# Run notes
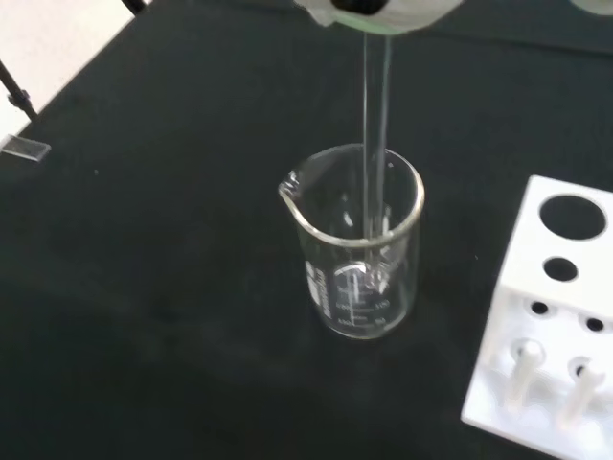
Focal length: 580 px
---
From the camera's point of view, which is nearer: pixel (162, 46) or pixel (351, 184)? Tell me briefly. Depth-wise, of pixel (162, 46) and pixel (351, 184), the nearer is pixel (351, 184).
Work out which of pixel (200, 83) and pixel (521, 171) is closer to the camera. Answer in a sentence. Comparing pixel (200, 83) with pixel (521, 171), the nearer to the camera is pixel (521, 171).
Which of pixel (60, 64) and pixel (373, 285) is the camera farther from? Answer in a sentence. Between pixel (60, 64) and pixel (373, 285), the one lying at greater depth is pixel (60, 64).
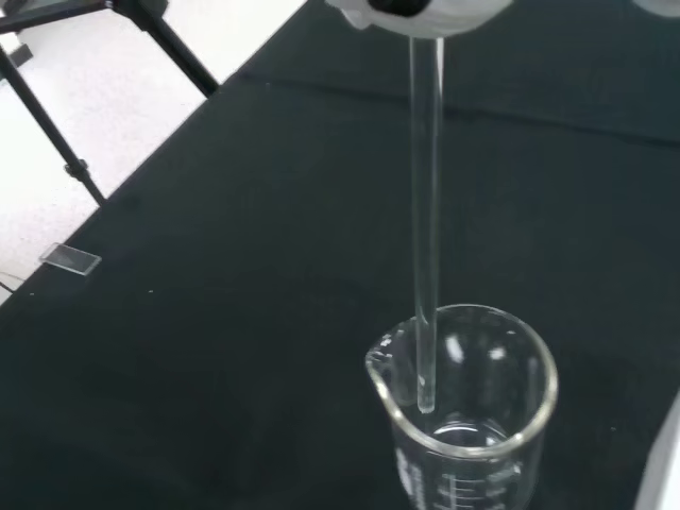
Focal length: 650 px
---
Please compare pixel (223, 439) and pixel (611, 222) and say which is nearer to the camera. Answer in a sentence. Between pixel (611, 222) and pixel (223, 439), the nearer to the camera turns out to be pixel (223, 439).
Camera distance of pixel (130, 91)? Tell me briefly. The camera sees pixel (130, 91) at a depth of 1921 mm.
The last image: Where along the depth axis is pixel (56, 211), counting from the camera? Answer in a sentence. From the look of it, pixel (56, 211) is 1663 mm from the camera.
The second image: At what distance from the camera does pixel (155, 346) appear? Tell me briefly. Looking through the camera, pixel (155, 346) is about 408 mm away.
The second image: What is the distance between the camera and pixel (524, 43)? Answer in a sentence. From where the picture was taken, pixel (524, 43) is about 572 mm away.
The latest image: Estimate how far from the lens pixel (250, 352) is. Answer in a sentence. The distance between the camera and pixel (250, 352) comes out to 394 mm.
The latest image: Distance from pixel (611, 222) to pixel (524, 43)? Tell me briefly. The Euclidean distance from pixel (524, 43) to pixel (611, 222) measures 225 mm.
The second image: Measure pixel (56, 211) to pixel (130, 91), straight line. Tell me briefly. As the crow flies, pixel (56, 211) to pixel (130, 91) is 463 mm.
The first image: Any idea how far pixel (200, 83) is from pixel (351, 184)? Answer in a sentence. The direct distance between pixel (200, 83) and pixel (351, 184) works out to 254 mm.
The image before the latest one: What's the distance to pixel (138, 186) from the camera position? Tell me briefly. The camera is separated from pixel (138, 186) by 450 mm.
